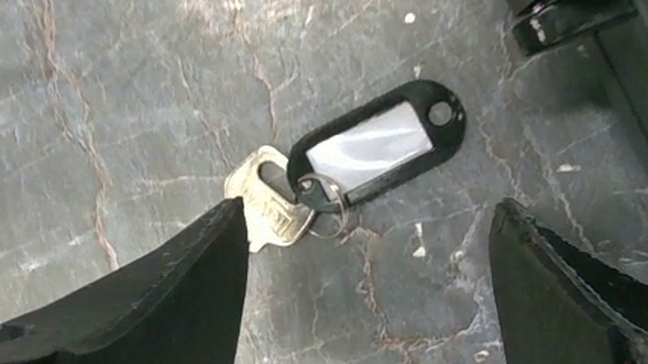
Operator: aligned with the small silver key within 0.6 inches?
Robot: No
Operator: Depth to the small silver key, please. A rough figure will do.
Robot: 7 inches
